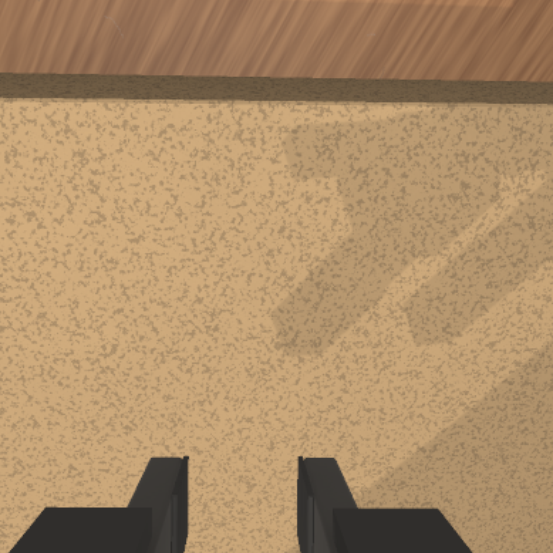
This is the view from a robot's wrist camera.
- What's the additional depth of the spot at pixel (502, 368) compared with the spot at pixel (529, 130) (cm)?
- About 3.3 cm.
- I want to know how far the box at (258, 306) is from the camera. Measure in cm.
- About 18.5 cm.
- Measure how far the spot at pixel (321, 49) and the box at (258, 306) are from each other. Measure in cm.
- About 8.8 cm.
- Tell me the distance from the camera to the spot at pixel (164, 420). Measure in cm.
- About 19.6 cm.
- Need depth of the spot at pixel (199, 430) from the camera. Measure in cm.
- About 20.0 cm.
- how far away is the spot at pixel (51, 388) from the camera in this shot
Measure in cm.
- About 18.6 cm.
